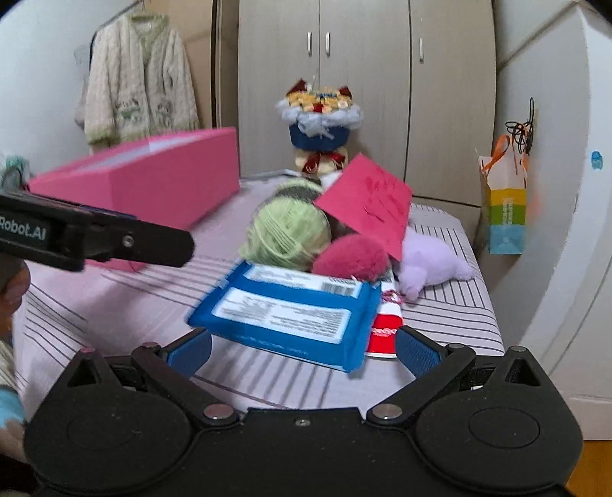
<question>I need the actual distance from pixel (x=521, y=308) to pixel (x=129, y=331), not the on-screen one. Give it in cm. Roughly is fine. Answer in JSON.</question>
<answer>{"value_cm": 79}</answer>
<question>I need the actual distance from pixel (x=343, y=294) to pixel (x=365, y=115), not the on-screen one. Give it in cm. Roughly is fine. Answer in JSON.</question>
<answer>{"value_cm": 98}</answer>
<question>I need the actual distance from pixel (x=233, y=313) to pixel (x=342, y=321), not the on-screen one. Give it in cm. Roughly is fine. Answer in JSON.</question>
<answer>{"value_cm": 7}</answer>
<question>Give me the depth of pixel (x=370, y=229). Give it in cm. Roughly is fine. Answer in JSON.</question>
<answer>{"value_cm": 25}</answer>
<question>Work out how far pixel (x=521, y=308) is from the camera's viewpoint. Give it in cm. Roughly is fine. Answer in JSON.</question>
<answer>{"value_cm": 56}</answer>
<question>How much farther from the viewer is pixel (x=365, y=115) than pixel (x=129, y=331) in cm? Roughly is fine. Answer in JSON.</question>
<answer>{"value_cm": 77}</answer>
<question>Is pixel (x=342, y=321) out past 36 cm from the camera? Answer in JSON.</question>
<answer>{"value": false}</answer>
